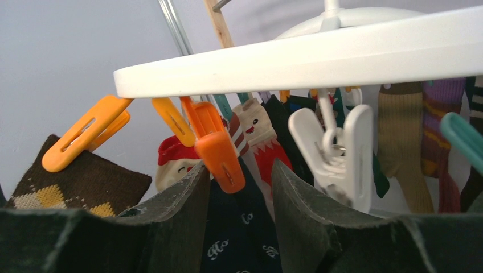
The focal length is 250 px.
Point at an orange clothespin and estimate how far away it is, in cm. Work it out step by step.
Position in the image: (213, 146)
Endpoints: (197, 103), (230, 193)
Size in pixels = sqrt((230 - 197)**2 + (193 - 103)**2) = 96 px
True size ~ 4.9 cm
Depth = focal length * true size / size in pixels = 250 * 4.9 / 96 = 12.8 cm
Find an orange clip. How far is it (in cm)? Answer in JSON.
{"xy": [106, 118], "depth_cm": 15.6}
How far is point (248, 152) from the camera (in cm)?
34.5
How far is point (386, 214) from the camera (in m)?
0.581
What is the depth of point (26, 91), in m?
0.521
